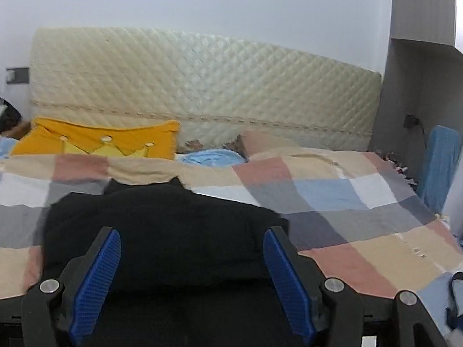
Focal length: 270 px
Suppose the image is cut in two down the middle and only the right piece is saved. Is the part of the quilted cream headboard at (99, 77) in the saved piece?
no
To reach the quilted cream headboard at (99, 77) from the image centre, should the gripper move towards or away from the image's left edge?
towards
